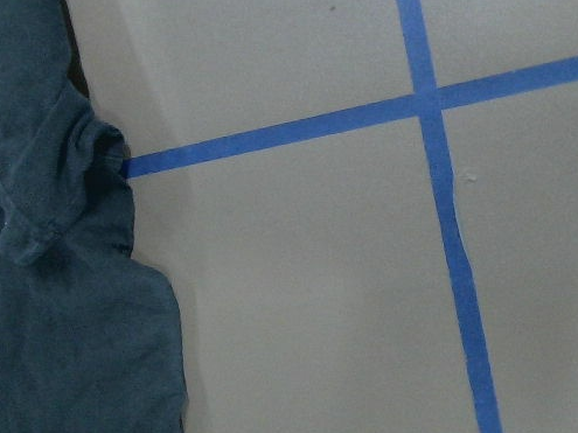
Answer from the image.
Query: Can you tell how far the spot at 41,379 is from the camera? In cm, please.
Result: It's 28.3 cm away.
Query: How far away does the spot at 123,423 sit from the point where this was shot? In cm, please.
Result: Its depth is about 27.3 cm.
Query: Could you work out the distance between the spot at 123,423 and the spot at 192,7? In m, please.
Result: Just about 0.209 m.
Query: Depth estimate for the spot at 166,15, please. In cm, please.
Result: It's about 26.6 cm away.
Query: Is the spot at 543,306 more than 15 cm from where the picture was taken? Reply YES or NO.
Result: YES
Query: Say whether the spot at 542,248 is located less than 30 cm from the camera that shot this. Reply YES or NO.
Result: YES
